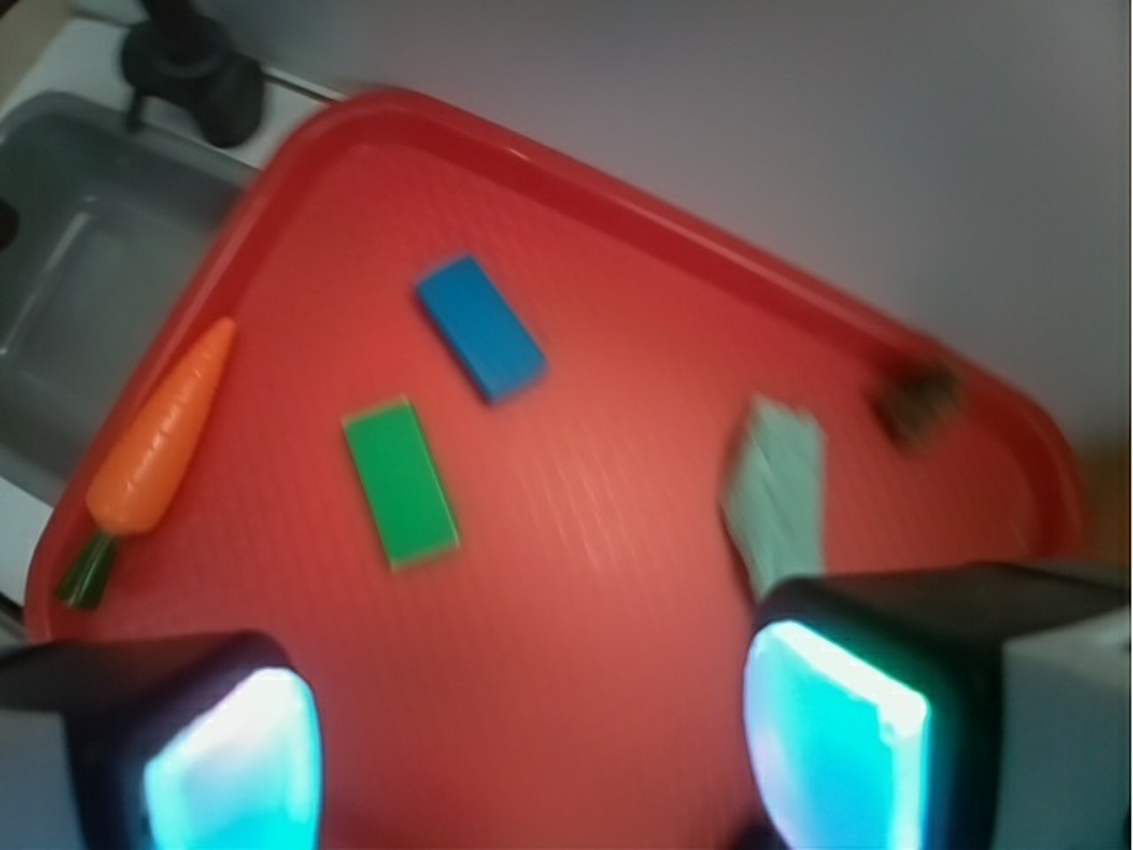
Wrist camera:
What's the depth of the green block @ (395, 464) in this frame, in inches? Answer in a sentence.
In camera coordinates, the green block @ (395, 464) has a depth of 9.3in.
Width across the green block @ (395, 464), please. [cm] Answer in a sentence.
A grasp on the green block @ (395, 464) requires a jaw opening of about 2.9cm.
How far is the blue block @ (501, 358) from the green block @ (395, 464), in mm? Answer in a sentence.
The estimated distance from the green block @ (395, 464) to the blue block @ (501, 358) is 62mm.
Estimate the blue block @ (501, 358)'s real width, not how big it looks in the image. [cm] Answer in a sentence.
A gripper closing on the blue block @ (501, 358) needs an opening of about 3.0cm.
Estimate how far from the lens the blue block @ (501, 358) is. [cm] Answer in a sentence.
Measured from the camera, the blue block @ (501, 358) is 24.6cm away.
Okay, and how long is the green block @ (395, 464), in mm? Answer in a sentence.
Physically, the green block @ (395, 464) is about 63mm in length.
